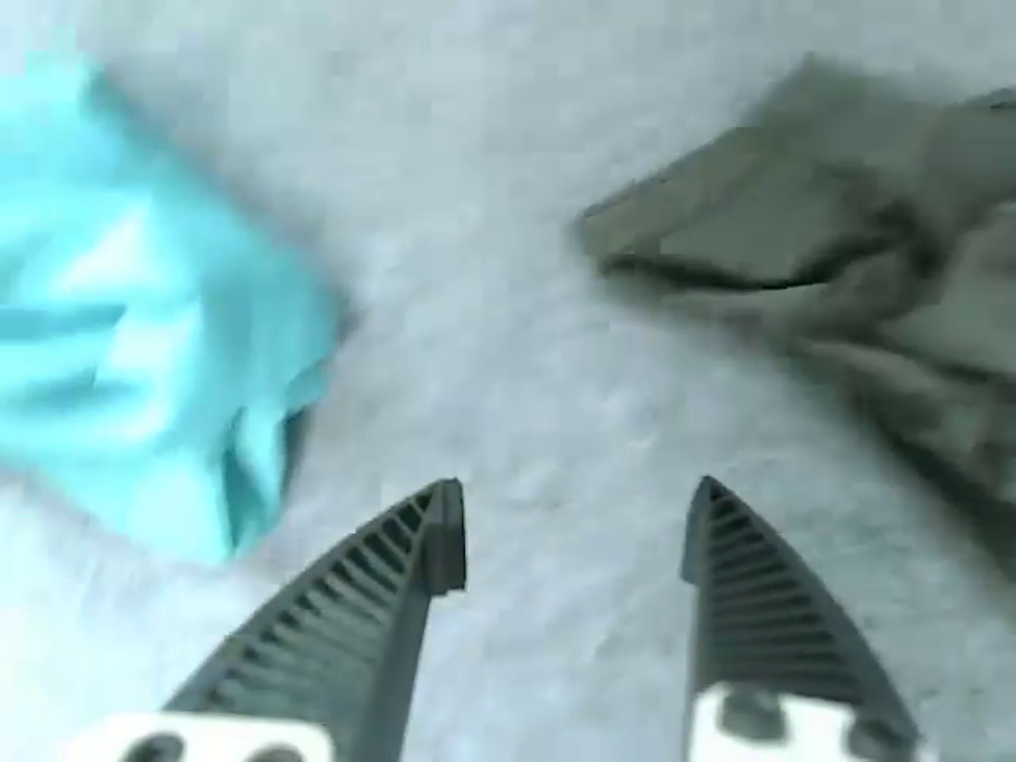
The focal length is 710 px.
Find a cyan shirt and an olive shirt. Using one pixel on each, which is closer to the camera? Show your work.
Cyan shirt: pixel (142, 318), depth ~ 22.0 cm
Olive shirt: pixel (826, 240), depth ~ 26.3 cm
Depths: 22.0 < 26.3
Closer: cyan shirt
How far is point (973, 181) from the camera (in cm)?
25.9
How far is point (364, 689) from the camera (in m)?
0.08
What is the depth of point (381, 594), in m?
0.10
